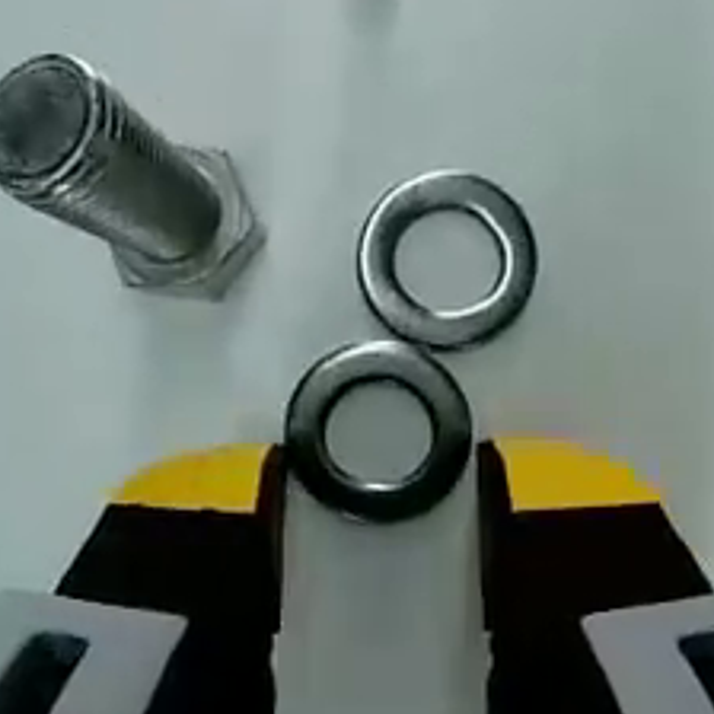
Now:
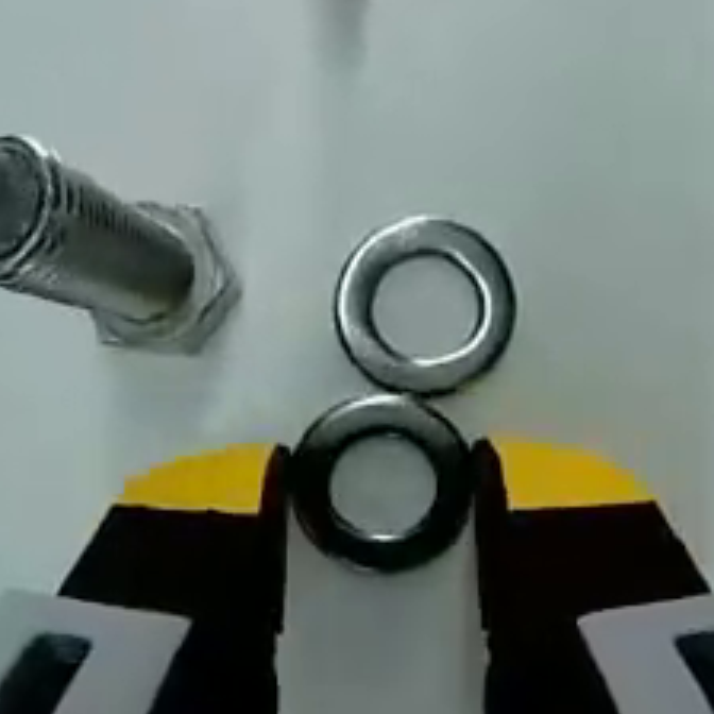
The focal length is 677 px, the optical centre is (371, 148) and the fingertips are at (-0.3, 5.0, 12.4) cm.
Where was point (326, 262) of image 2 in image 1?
[349, 215]
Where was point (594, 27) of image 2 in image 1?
out of view
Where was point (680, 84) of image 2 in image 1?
[701, 60]
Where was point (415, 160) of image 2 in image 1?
[441, 119]
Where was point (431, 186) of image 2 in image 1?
[457, 144]
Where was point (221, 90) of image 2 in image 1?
[252, 40]
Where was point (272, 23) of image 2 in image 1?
out of view
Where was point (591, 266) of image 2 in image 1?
[605, 237]
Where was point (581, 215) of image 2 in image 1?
[601, 181]
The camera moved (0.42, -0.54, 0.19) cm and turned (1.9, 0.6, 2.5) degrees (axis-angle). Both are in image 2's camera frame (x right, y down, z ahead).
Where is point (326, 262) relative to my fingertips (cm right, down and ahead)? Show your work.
Same point in image 1: (349, 215)
Lens distortion: too large to triangulate
Depth by eye ≈ 13.8 cm
Right of the camera = (x - centre x) × depth / focal length = (326 - 371) × 13.8 / 677 = -0.9 cm
Down from the camera = (y - centre y) × depth / focal length = (262 - 148) × 13.8 / 677 = 2.3 cm
Offset = (right, down, depth) - fingertips = (-0.9, 2.3, 13.8) - (-0.3, 5.0, 12.4) = (-0.6, -2.7, 1.4) cm
Between the fingers? no
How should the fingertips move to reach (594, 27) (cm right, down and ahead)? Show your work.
Same point in image 1: out of view, so can't triangulate
Depth by eye ≈ 15.3 cm
Right of the camera ≈ 5.3 cm
Down from the camera ≈ -2.9 cm
Offset = (right, down, depth) - fingertips = (5.3, -2.9, 15.3) - (-0.3, 5.0, 12.4) = (5.6, -7.9, 2.9) cm
Between the fingers? no
